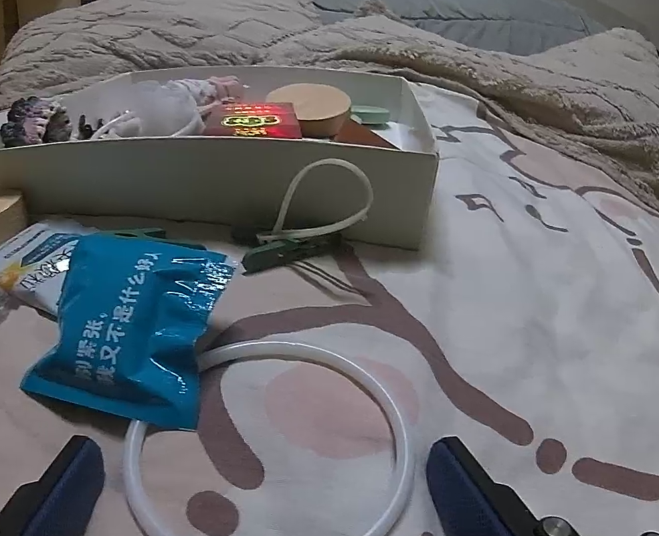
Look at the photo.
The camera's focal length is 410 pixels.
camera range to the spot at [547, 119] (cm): 43.3
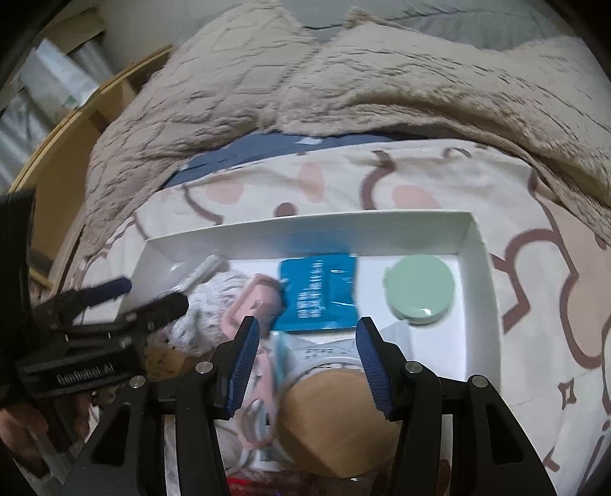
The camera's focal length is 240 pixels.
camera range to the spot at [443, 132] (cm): 18.3
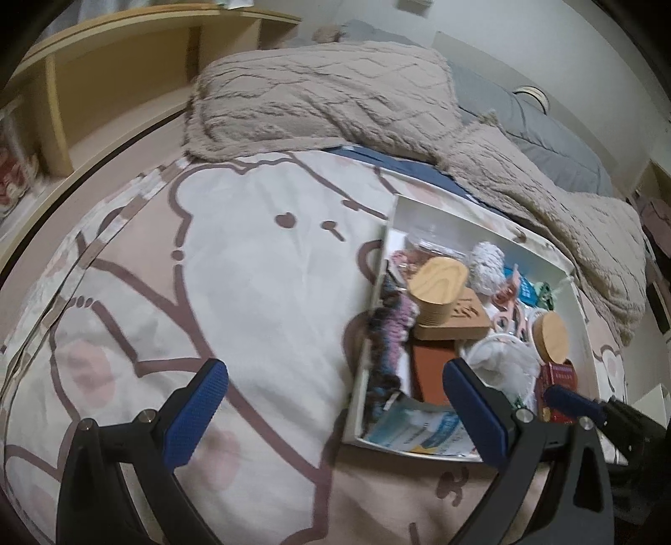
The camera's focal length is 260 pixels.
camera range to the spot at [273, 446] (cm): 15.1
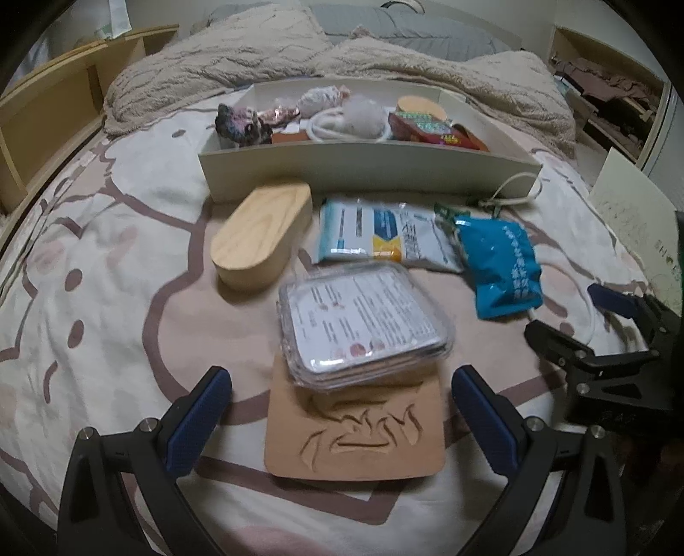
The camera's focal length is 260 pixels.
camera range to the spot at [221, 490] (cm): 8.6
